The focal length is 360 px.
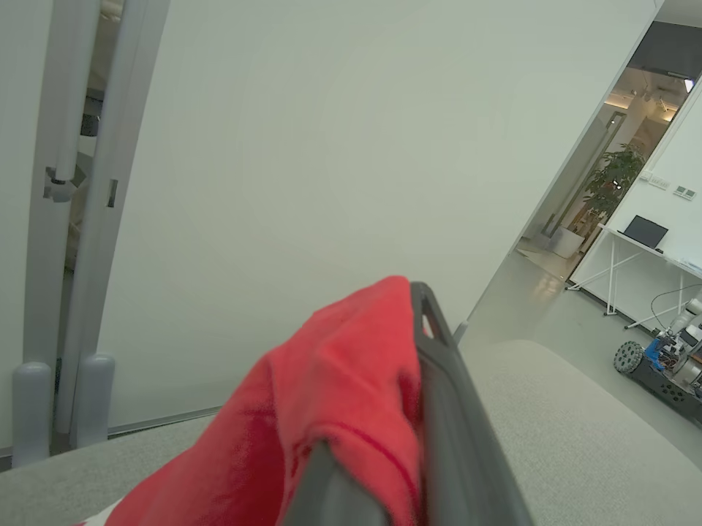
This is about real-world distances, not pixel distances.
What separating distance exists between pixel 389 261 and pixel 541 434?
1.246 ft

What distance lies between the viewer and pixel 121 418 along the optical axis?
550mm

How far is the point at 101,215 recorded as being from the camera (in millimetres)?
408

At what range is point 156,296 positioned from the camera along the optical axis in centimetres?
48.7

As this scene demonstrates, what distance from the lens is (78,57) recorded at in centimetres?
32.9

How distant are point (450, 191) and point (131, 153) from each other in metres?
0.503

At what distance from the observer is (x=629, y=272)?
258.2cm

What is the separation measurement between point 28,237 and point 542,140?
0.867 metres

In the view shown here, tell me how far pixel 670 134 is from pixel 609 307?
56.01 inches

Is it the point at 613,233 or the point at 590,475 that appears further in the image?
the point at 613,233

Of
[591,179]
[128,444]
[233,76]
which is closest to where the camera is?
[128,444]

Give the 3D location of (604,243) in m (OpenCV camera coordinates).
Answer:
(2.142, -0.163, 2.770)

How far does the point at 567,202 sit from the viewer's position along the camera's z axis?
366.3 centimetres

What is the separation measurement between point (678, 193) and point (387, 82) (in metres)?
2.986

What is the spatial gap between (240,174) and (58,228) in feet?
0.624

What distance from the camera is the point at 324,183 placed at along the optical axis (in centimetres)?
52.2

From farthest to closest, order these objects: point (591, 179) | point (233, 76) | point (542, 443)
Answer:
point (591, 179) > point (542, 443) > point (233, 76)

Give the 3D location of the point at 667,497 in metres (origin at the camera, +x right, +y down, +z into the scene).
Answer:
(0.464, 0.348, 0.455)

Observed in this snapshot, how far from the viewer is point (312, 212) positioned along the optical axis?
53.8 centimetres

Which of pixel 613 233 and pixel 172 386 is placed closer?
pixel 172 386

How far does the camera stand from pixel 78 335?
461 mm

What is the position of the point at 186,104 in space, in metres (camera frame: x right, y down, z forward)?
(-0.169, -0.163, 0.387)

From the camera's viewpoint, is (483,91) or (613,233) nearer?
(483,91)
